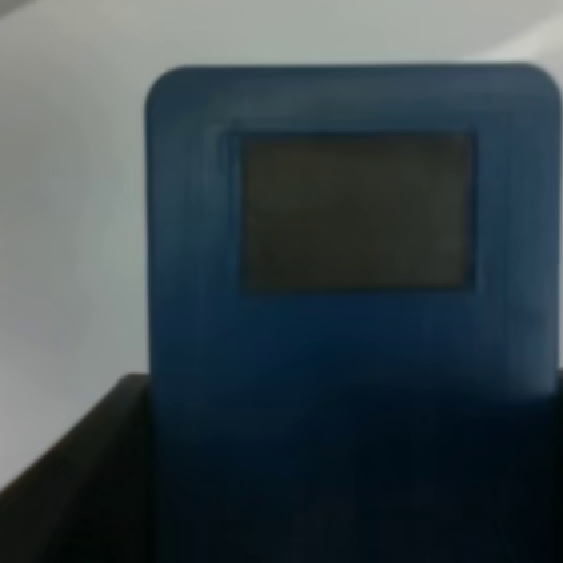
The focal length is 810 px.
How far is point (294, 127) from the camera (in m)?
0.10
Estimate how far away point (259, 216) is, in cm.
10.2
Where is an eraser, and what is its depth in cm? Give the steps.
Position in the image: (351, 256)
Opposite edges: (150, 314), (556, 314)
Apparent size = 556 - 150 = 406 px
Real size ≈ 5.1 cm
Distance = focal length · real size / apparent size = 810 · 5.1 / 406 = 10.2 cm
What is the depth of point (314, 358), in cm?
10.3
